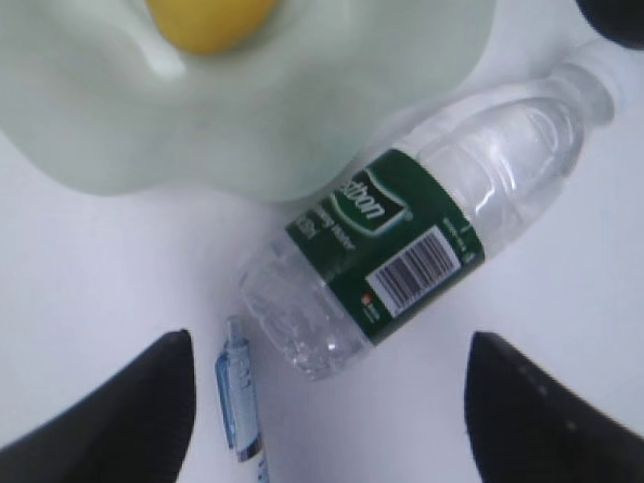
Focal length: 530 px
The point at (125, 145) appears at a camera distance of 0.22 m.
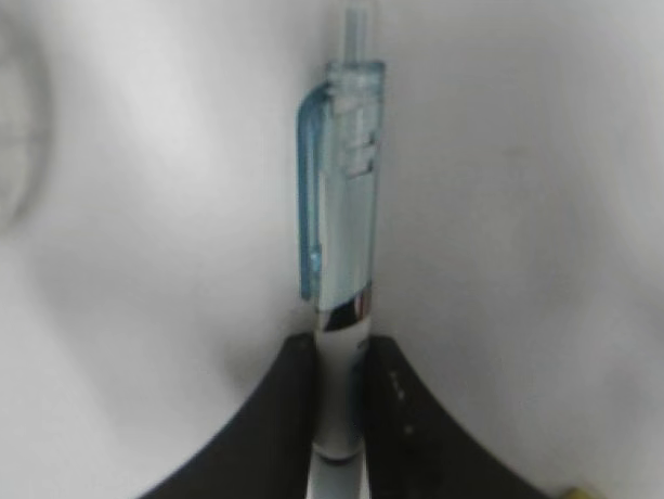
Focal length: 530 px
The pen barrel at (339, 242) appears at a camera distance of 0.10 m.
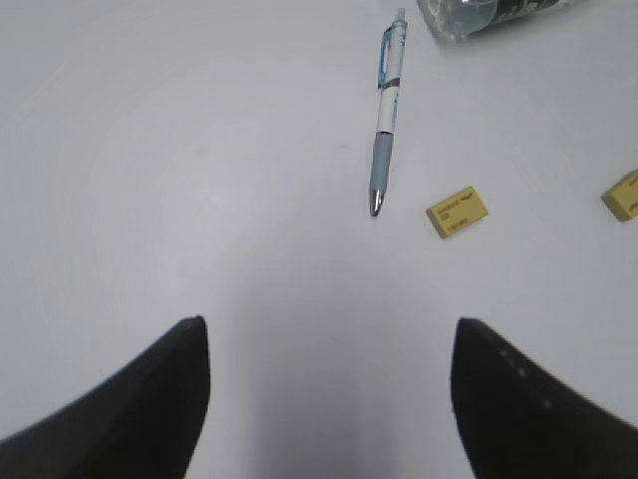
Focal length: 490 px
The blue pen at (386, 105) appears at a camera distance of 0.32 m.
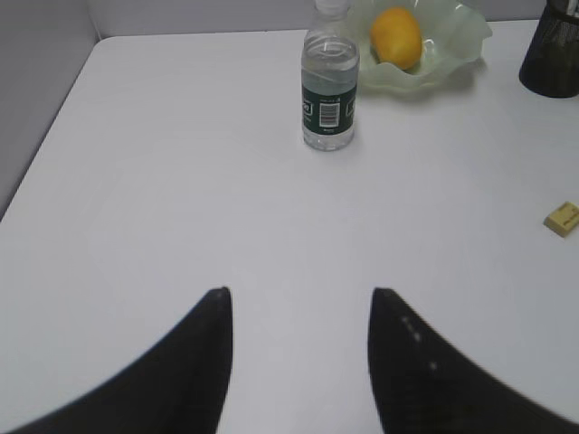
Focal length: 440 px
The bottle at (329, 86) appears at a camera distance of 0.44 m.
